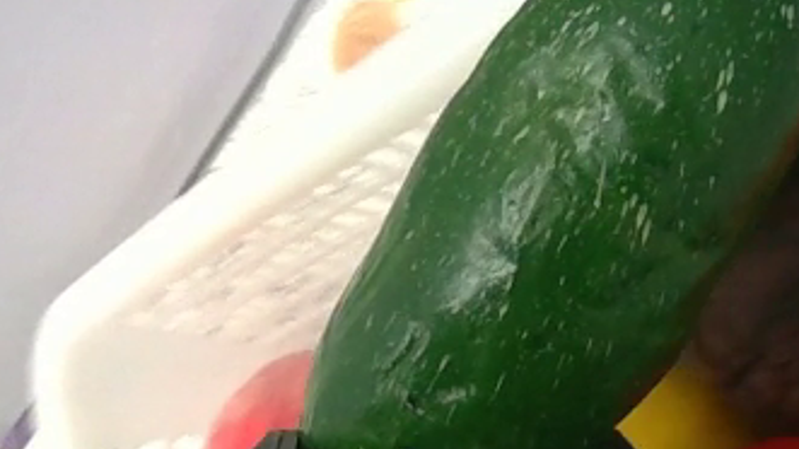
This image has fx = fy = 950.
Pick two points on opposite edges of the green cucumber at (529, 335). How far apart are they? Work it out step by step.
True size ~ 4.1 cm
Opposite edges: (373, 245), (638, 398)
Size in the image = sqrt((638 - 373)**2 + (398 - 245)**2) = 306 px
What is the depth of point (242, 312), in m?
0.31
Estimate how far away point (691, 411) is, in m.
0.21
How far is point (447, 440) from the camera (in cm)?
12.0
